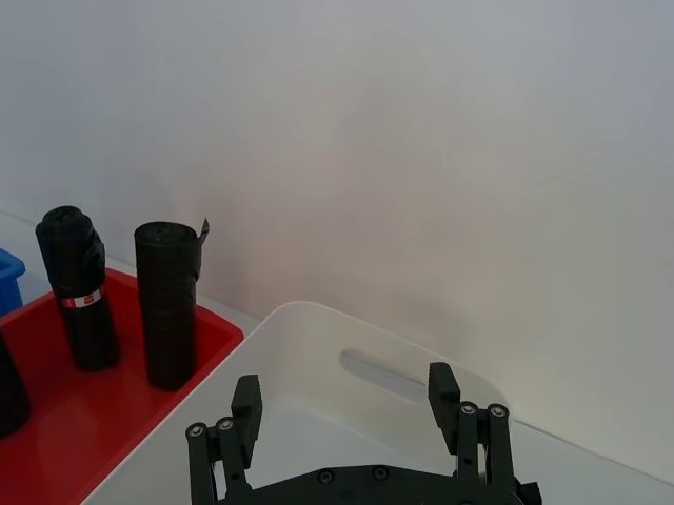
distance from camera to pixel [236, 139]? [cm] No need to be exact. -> Around 39 cm
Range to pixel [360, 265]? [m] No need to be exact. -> Around 0.41 m
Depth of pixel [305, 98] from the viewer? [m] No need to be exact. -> Around 0.35 m
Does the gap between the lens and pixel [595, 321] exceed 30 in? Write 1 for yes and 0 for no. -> 0
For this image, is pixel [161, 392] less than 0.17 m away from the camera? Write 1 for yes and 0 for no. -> 0
